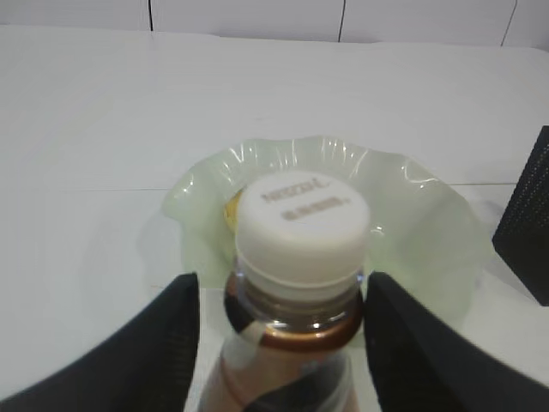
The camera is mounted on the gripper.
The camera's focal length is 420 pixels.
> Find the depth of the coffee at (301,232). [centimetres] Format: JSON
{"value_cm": 9.1}
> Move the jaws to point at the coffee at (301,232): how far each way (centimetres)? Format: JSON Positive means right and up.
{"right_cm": 0.4, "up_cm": 3.2}
